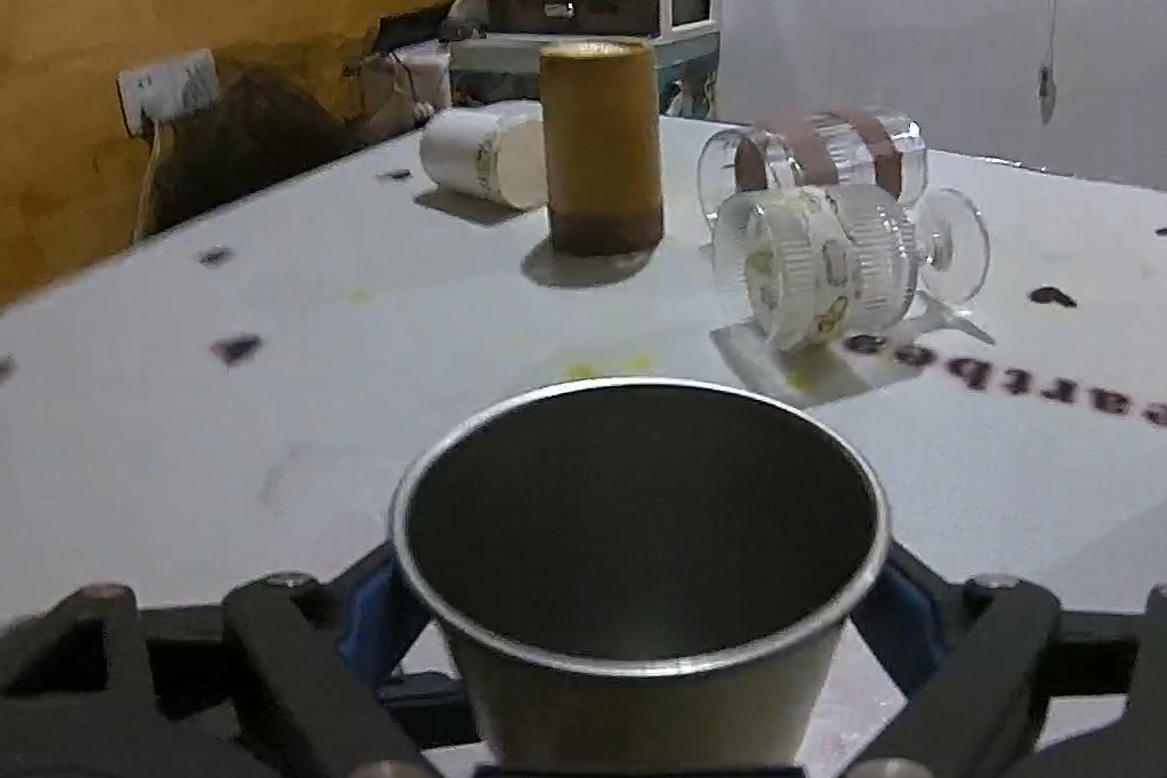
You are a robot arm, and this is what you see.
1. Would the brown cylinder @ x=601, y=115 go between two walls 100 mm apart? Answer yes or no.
yes
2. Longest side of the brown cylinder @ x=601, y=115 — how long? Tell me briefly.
123 mm end to end.
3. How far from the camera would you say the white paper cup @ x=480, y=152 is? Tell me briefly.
The camera is 548 mm from the white paper cup @ x=480, y=152.
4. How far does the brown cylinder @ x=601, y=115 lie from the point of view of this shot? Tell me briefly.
Roughly 462 mm.
